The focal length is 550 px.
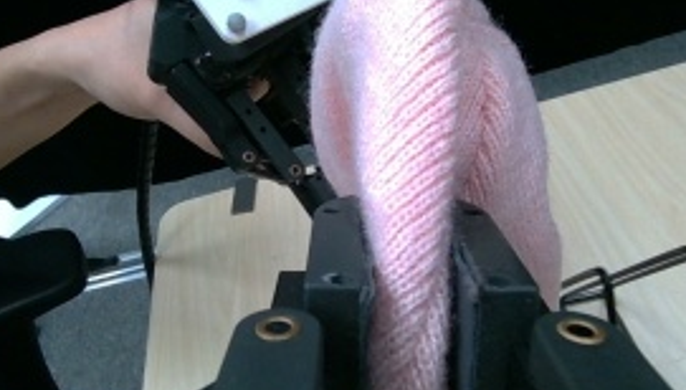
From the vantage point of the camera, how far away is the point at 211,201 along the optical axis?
0.527m

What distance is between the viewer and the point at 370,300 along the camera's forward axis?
0.081 m

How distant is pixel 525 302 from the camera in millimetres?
76

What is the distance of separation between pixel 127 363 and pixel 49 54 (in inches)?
42.05

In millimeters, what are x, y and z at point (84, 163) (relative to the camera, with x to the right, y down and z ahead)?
(-623, -76, 1324)

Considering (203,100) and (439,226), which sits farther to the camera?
(203,100)

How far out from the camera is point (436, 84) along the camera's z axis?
8.7cm

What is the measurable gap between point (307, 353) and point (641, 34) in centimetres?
140.7

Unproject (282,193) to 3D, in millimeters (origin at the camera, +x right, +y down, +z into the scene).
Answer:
(-56, -1, 513)

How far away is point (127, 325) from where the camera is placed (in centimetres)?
128.1

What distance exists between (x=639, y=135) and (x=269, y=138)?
0.362 metres

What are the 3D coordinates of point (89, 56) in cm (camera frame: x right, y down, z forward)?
(-12.8, -7.0, 27.8)

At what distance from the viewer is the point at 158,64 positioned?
0.231 metres

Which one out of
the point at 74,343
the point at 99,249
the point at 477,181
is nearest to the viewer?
the point at 477,181

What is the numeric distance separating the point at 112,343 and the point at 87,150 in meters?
0.453

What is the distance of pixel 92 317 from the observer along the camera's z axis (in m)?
1.320

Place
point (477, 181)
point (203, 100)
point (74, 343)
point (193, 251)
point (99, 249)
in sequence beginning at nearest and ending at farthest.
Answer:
point (477, 181)
point (203, 100)
point (193, 251)
point (74, 343)
point (99, 249)

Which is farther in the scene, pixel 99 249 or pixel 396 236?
pixel 99 249

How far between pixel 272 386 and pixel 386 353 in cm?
2.9

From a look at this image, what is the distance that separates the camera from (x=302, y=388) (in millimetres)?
60

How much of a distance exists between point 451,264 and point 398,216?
12 mm

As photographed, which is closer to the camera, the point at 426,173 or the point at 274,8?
the point at 426,173

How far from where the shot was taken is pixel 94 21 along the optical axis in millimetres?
281
